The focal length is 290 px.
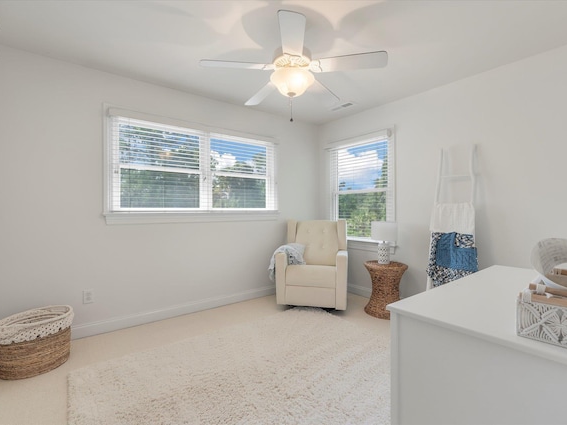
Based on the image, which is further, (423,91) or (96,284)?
(423,91)

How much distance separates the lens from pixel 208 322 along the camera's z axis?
2.88 metres

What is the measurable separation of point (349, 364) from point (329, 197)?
101 inches

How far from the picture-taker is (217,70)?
2628 mm

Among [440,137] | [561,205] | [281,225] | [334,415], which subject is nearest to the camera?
[334,415]

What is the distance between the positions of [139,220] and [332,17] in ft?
7.95

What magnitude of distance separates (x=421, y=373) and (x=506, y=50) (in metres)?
2.70

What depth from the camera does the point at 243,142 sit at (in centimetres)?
365

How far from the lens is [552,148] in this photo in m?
2.41

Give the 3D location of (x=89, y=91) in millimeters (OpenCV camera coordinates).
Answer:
(-1780, -1107, 2558)

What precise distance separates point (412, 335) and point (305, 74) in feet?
5.54

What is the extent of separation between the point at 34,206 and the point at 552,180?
4.28m

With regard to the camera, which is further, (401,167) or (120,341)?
(401,167)

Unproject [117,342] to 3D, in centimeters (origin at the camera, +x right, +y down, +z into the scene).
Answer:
(-145, 113, 244)

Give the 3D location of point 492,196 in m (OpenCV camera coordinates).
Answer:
(1.95, -0.15, 2.75)

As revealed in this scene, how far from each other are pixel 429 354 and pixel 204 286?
2.74 meters

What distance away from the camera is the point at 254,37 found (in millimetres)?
2138

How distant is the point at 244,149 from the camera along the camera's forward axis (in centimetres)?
367

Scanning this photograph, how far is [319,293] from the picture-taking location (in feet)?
10.1

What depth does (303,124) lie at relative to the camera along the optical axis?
4247mm

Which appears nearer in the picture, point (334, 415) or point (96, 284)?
point (334, 415)

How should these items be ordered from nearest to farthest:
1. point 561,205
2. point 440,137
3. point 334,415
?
point 334,415, point 561,205, point 440,137

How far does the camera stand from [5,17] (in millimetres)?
1862
